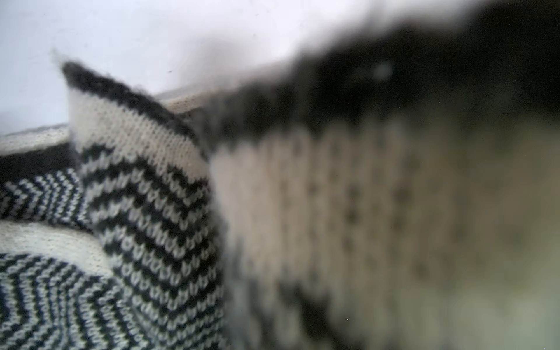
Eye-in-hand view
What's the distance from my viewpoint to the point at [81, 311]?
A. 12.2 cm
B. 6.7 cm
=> A. 12.2 cm
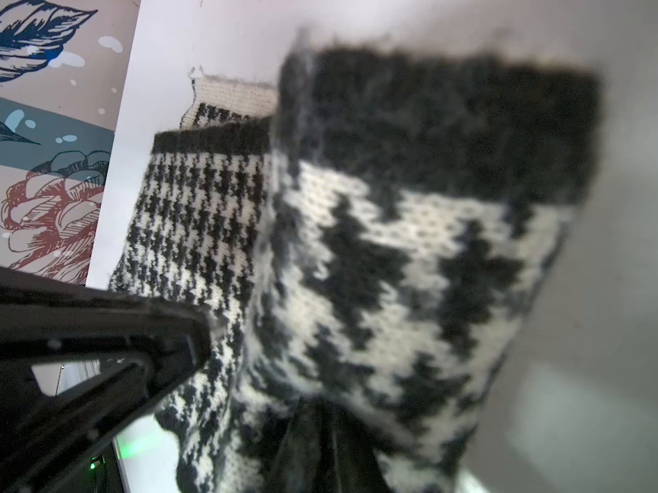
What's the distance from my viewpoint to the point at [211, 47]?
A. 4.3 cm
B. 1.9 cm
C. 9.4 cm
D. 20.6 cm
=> D. 20.6 cm
